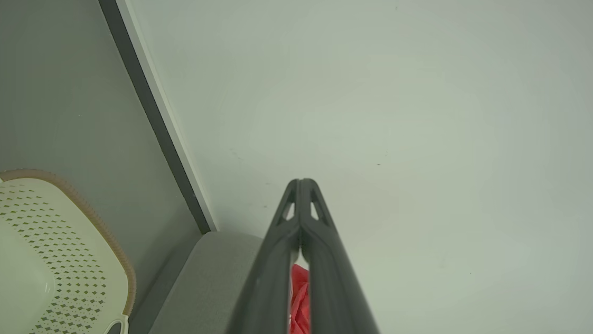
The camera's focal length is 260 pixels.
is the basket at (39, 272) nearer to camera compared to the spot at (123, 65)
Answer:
Yes.
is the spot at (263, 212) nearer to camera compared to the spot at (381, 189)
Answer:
No.
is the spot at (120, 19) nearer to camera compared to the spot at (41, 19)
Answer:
No.
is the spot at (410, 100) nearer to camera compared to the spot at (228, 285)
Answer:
Yes.
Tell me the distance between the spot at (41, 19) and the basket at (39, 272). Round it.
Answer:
Approximately 43 centimetres.
